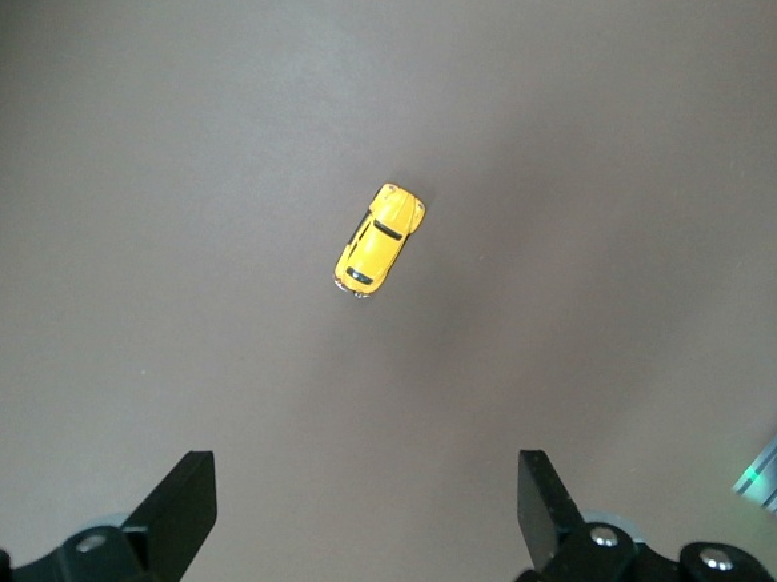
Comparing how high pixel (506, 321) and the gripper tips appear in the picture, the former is higher.
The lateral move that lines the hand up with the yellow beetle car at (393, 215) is 0.004 meters to the right.
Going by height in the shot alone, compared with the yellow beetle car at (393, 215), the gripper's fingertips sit lower.
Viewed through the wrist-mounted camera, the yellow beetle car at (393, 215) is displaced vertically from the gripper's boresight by 0.083 meters up.
